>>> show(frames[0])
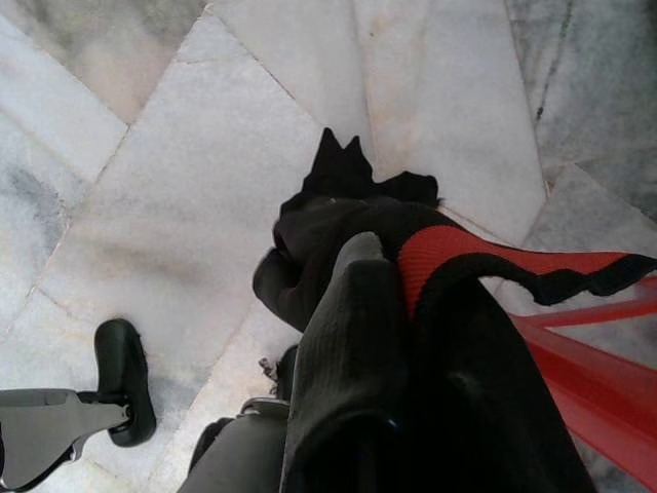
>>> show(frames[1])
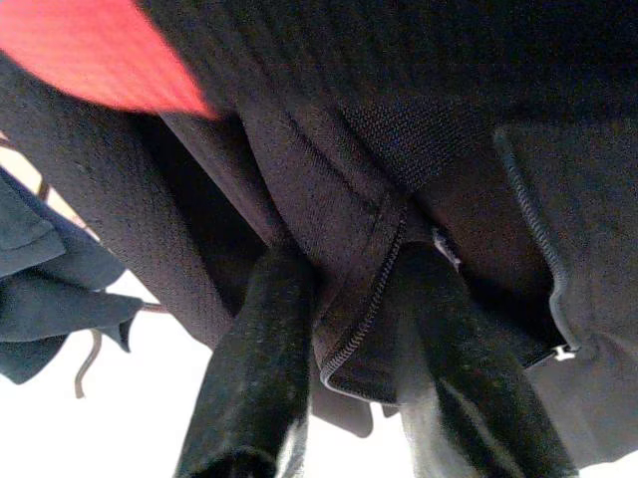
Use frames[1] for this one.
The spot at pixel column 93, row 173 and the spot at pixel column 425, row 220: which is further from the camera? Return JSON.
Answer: {"value": "spot at pixel column 425, row 220"}
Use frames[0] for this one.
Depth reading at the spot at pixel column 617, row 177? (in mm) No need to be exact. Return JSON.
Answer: {"value_mm": 651}
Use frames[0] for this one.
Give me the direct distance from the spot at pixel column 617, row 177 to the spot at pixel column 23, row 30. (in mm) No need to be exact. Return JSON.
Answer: {"value_mm": 981}
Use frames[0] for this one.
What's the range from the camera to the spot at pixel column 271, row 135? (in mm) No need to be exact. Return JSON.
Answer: {"value_mm": 658}
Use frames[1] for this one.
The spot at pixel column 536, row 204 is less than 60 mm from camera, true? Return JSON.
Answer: {"value": false}
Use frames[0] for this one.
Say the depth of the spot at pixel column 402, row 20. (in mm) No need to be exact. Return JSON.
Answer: {"value_mm": 658}
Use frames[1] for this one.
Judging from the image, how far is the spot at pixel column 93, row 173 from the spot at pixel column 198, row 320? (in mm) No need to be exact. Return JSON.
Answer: {"value_mm": 45}
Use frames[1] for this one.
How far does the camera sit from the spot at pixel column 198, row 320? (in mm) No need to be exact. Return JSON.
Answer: {"value_mm": 104}
